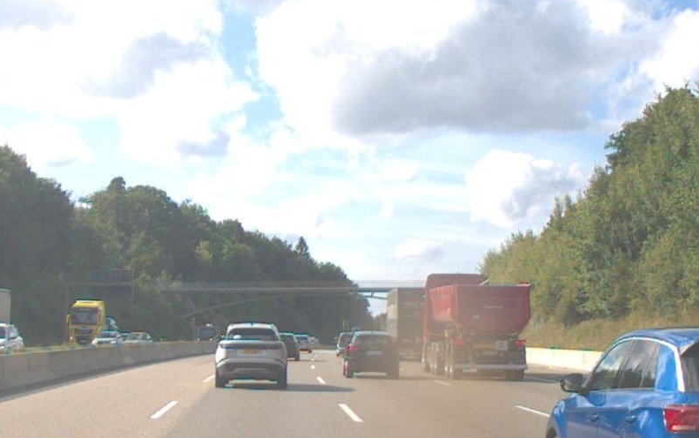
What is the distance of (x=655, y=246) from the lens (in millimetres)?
70898

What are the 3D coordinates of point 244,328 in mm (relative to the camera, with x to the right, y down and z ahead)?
(-2666, 2659, 35992)

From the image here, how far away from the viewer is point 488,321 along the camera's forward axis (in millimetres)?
45327

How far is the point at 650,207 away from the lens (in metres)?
70.9

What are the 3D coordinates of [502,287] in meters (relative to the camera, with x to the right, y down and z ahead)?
(4.92, 2.10, 46.00)

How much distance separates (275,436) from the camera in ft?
66.9

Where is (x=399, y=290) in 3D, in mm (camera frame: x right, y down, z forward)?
(2752, 3746, 78515)

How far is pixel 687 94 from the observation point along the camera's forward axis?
63.1 metres

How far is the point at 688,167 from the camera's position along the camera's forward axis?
6114 cm

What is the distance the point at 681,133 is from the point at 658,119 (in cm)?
117

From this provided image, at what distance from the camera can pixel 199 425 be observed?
22.5 metres

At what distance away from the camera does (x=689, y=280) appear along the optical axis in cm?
6175

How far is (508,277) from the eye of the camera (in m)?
46.0
